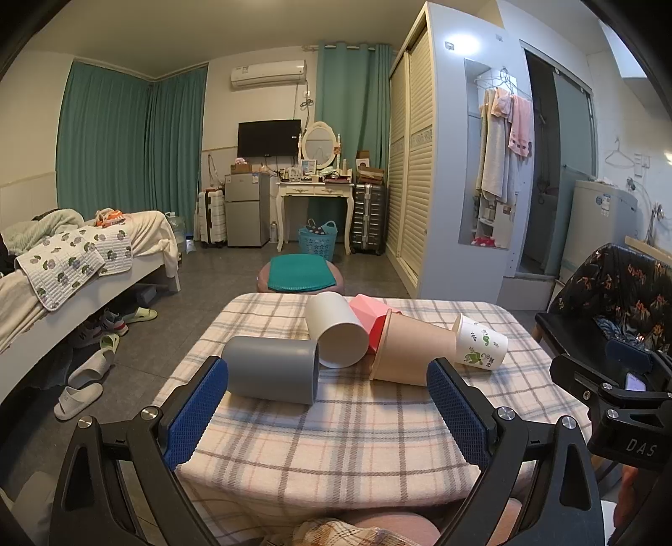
**Which sits in front relative to the camera, the spot at x=444, y=355 or the spot at x=234, y=496?
[A] the spot at x=444, y=355 [B] the spot at x=234, y=496**
[B] the spot at x=234, y=496

**Can you measure the spot at x=234, y=496 to the spot at x=320, y=100?
[A] 3.15 metres [B] 5.54 metres**
[A] 3.15 metres

**Tell me which of the spot at x=396, y=173 and the spot at x=161, y=258 is more distant from the lens.
[A] the spot at x=396, y=173 [B] the spot at x=161, y=258**
[A] the spot at x=396, y=173

**The spot at x=161, y=258 and the spot at x=523, y=187: distance?
[A] 2.36 metres [B] 1.13 metres**
[A] 2.36 metres

**What is the true 3D distance from the spot at x=444, y=355 to the spot at x=121, y=192?
[A] 34.21 metres [B] 16.25 metres [C] 7.72 metres [D] 3.66 metres**
[D] 3.66 metres

**Along the viewing direction, how far away is the spot at x=121, y=192?
[A] 2.34 metres [B] 3.75 metres [C] 9.57 metres [D] 5.99 metres**
[A] 2.34 metres

